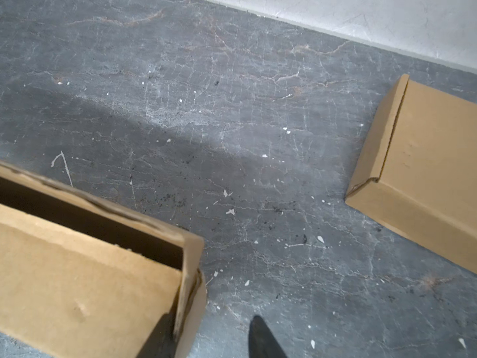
The left-right offset of the box at (446, 180) with respect to the end effector is 10 in right.
The box at (446, 180) lies ahead of the gripper tips, along the gripper axis, by 6 in.
